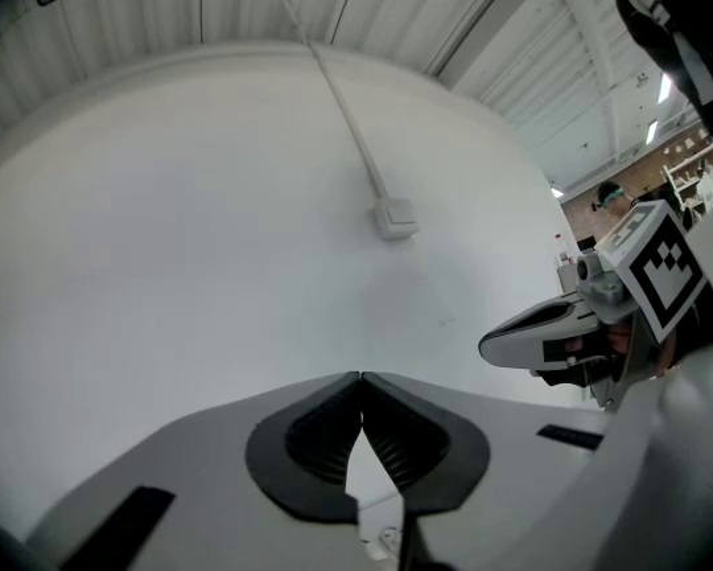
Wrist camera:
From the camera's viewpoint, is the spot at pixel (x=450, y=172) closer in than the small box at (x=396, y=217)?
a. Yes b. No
b.
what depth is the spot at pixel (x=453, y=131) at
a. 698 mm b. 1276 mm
a.
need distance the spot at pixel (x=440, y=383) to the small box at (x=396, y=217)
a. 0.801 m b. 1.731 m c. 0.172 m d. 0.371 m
d.
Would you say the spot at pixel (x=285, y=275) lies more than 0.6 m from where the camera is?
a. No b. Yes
a.
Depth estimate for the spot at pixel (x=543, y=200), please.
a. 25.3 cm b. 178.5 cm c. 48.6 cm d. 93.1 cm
d.
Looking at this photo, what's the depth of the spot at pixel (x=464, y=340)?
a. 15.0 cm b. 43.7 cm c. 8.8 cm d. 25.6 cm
b.
